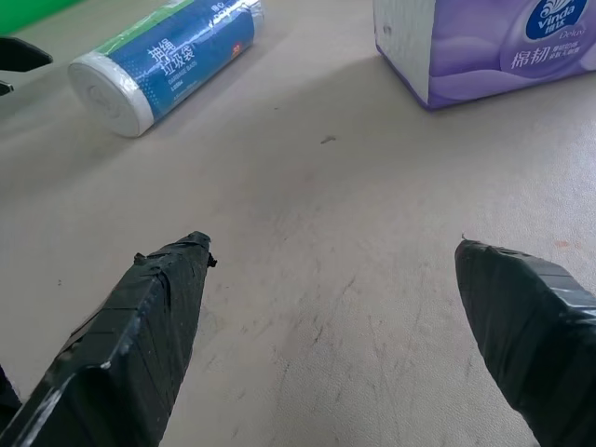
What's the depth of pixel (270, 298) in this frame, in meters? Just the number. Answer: 0.145
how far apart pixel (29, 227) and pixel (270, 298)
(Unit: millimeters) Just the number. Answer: 159
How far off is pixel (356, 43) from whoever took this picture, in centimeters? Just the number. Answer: 27.3
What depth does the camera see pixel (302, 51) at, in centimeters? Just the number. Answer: 28.3
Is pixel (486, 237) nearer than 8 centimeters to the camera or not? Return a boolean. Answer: false
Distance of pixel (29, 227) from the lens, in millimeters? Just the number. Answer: 209
